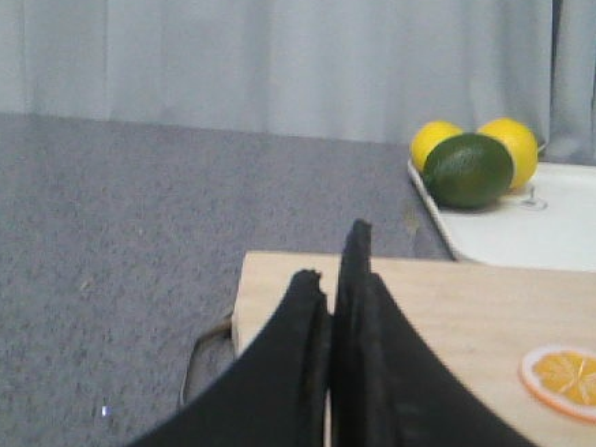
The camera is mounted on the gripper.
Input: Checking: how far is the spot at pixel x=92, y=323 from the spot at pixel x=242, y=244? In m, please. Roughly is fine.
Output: 0.14 meters.
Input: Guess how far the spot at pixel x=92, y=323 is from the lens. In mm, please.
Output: 378 millimeters.
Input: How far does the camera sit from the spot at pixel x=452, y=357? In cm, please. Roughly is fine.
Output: 34 centimeters.
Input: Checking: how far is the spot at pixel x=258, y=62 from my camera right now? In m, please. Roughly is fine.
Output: 0.77 meters.
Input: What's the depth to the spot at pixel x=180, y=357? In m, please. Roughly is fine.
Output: 0.35 meters.
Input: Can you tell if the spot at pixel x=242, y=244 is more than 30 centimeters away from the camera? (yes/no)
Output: Yes.
